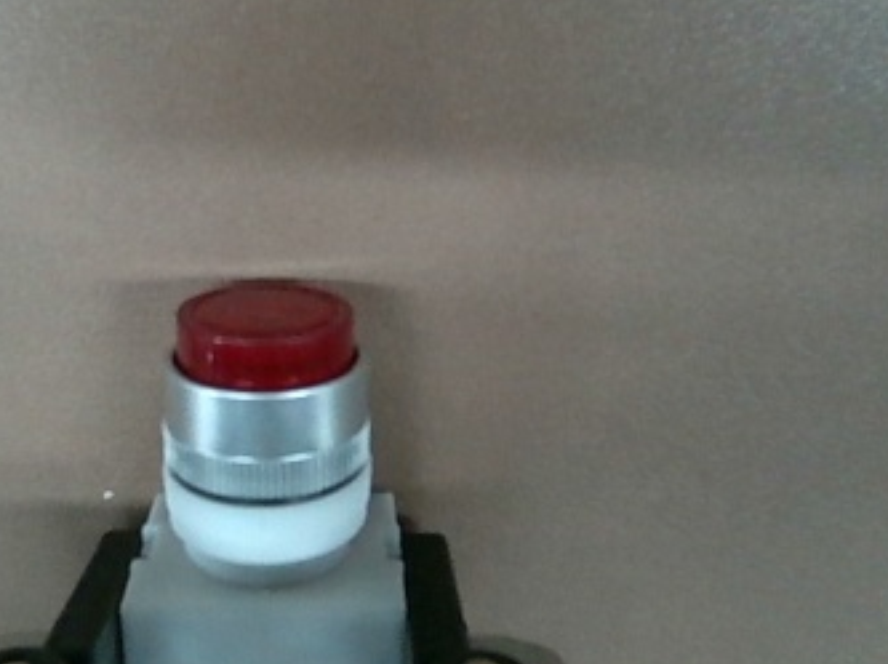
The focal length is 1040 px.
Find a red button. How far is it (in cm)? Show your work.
Pixel: (260, 334)
Edge pixels: (180, 336), (353, 336)
Size in the image = 353 - 180 = 173 px
Real size ~ 2.2 cm
Distance from the camera = focal length * real size / size in the image = 1040 * 2.2 / 173 = 13.2 cm
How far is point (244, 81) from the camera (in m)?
0.141
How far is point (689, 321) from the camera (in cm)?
15.2
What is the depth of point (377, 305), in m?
0.150
